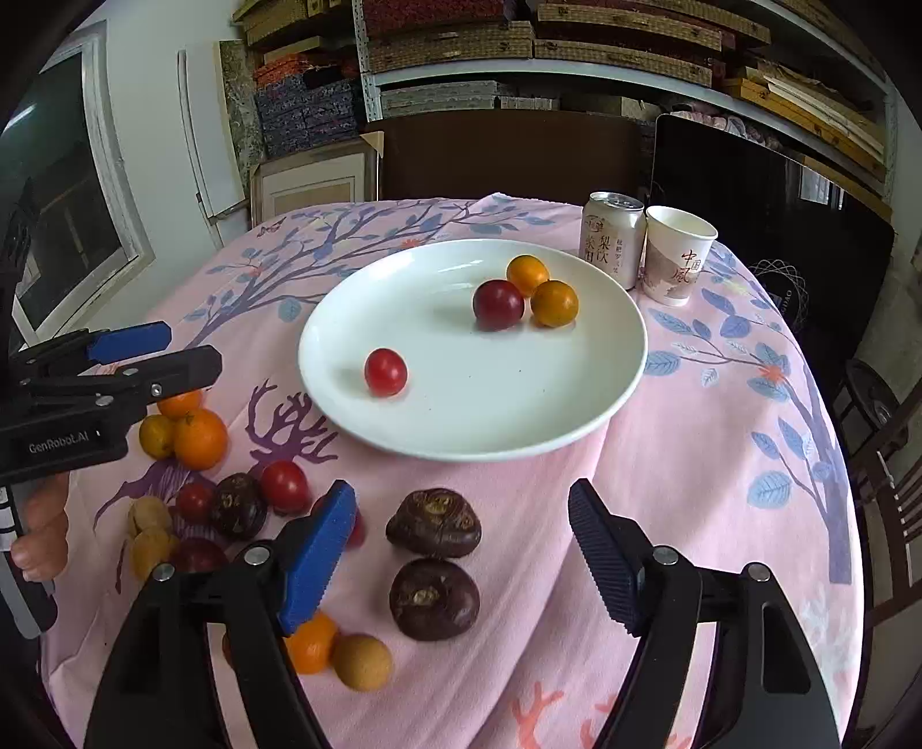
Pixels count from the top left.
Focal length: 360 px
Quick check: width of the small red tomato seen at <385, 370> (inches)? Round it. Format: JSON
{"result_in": 1}
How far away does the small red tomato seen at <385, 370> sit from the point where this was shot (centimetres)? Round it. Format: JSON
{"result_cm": 22}
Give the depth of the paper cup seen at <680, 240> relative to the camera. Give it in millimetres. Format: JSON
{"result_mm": 242}
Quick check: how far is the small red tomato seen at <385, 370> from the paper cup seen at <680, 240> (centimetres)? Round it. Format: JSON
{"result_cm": 26}
